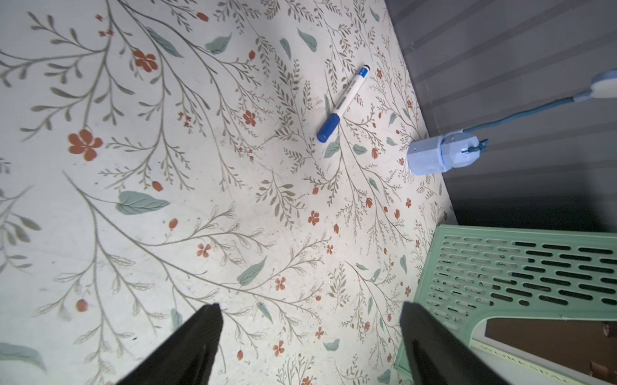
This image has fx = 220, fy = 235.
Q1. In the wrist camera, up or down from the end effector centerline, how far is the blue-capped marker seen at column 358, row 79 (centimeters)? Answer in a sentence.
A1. In the gripper's own frame, the blue-capped marker's up/down displacement from the approach line is 8.4 cm up.

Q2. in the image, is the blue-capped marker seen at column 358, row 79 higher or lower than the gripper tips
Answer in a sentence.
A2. In the image, the blue-capped marker seen at column 358, row 79 appears higher than the gripper tips.

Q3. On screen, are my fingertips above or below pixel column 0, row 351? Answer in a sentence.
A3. The fingertips appear above pixel column 0, row 351 in the image.

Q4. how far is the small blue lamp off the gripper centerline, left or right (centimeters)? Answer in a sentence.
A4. The sideways correction needed to align the end effector with the small blue lamp is 20.9 cm to the right.

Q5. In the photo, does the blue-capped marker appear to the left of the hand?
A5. Nope

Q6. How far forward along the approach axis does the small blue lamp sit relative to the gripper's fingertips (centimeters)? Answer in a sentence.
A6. Along the gripper's pointing direction, the small blue lamp lies ahead of the fingertips by 27.8 cm.

